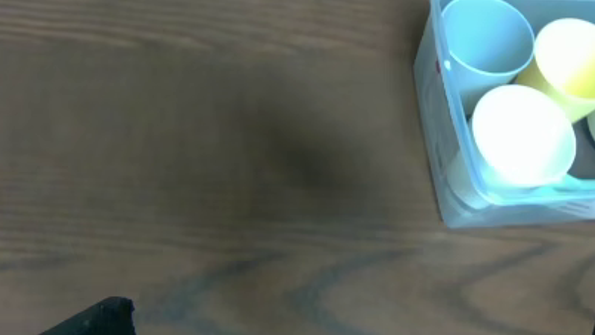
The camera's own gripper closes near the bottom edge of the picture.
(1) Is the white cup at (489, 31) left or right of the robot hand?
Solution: right
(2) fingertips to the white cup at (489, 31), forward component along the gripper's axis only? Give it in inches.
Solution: 13 inches
